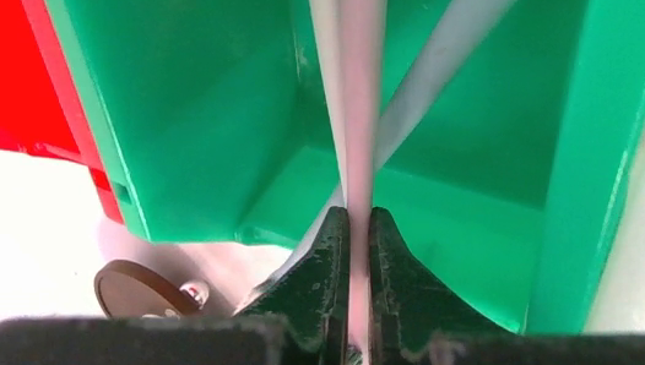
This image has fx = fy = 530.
- Where along the depth axis is the spot at (434, 164), counting from the camera?
- 7.2 inches
- Let me know the depth of the spot at (473, 321).
- 3.1 inches
- Given the spot at (612, 175) and the spot at (101, 59), return the one closer to the camera.
- the spot at (612, 175)
- camera-to-spot at (378, 12) minus camera-to-spot at (625, 217)?
- 2.1 inches
- Would the spot at (270, 55) be more than 3 inches from the camera in this shot? (Y/N)
- Y
- How far is the spot at (101, 59) to the spot at (378, 12)?
- 2.6 inches
